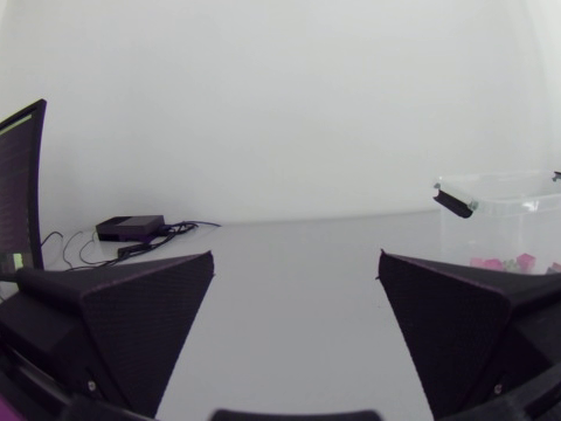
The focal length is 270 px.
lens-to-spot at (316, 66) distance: 0.691 m
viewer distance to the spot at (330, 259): 0.547 m
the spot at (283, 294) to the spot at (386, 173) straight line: 0.510 m
